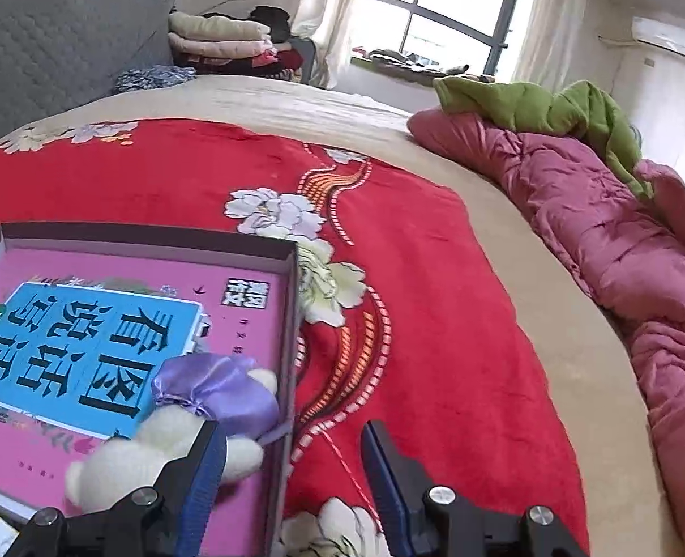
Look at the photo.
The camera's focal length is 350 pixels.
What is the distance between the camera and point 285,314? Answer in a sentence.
The estimated depth of point 285,314 from the camera is 237 millimeters.

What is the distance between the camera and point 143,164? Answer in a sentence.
The estimated depth of point 143,164 from the camera is 386 millimeters.

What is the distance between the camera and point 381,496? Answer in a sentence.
The estimated depth of point 381,496 from the camera is 80 millimeters.

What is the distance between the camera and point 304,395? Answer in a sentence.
The estimated depth of point 304,395 from the camera is 189 millimeters.

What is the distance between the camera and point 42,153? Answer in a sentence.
The estimated depth of point 42,153 from the camera is 377 millimeters.

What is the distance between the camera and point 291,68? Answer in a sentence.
The estimated depth of point 291,68 from the camera is 1926 millimeters.

